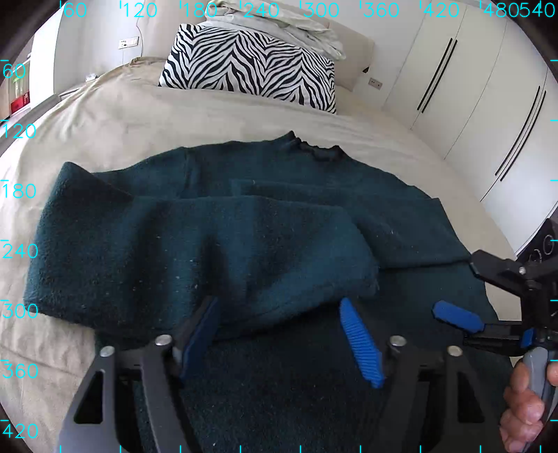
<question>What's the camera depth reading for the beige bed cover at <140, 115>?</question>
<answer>That's 0.277 meters.</answer>
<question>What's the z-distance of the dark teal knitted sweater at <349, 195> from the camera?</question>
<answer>I'd say 0.250 meters.</answer>
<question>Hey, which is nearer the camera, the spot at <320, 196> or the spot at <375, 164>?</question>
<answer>The spot at <320, 196>, it seems.</answer>
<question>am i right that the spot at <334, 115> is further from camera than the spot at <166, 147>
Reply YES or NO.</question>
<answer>YES.</answer>
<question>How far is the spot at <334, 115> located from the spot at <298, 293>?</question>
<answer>Around 0.617 meters, point to point.</answer>
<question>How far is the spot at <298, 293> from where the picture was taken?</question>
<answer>About 0.142 meters.</answer>
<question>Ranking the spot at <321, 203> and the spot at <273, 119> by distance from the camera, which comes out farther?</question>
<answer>The spot at <273, 119> is deeper.</answer>
